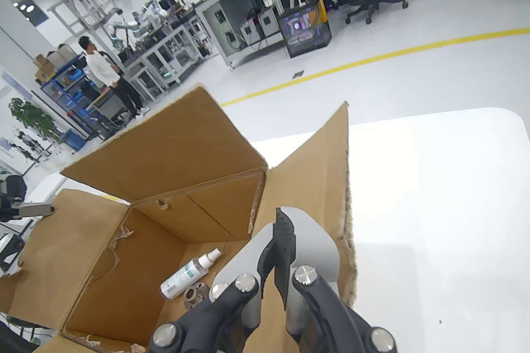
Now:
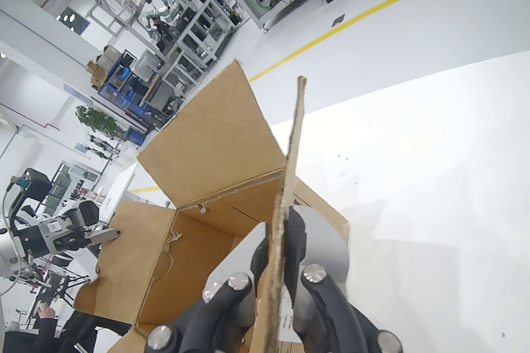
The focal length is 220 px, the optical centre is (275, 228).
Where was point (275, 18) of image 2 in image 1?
[243, 60]
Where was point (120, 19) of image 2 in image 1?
[84, 21]
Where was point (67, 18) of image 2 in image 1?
[25, 7]
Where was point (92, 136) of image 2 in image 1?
[21, 133]
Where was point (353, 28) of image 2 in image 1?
[312, 82]
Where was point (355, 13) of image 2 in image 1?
[314, 71]
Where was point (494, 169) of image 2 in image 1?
[421, 193]
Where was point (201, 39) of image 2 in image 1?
[167, 60]
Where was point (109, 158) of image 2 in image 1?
[36, 160]
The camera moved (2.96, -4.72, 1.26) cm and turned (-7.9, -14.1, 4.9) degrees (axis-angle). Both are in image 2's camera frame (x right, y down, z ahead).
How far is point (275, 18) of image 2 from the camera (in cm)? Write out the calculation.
In image 1: (243, 60)
Lens distortion: too large to triangulate
Depth by eye ≈ 303.4 cm
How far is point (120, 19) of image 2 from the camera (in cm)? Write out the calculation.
In image 1: (84, 21)
Lens distortion: too large to triangulate
Depth by eye ≈ 451.2 cm
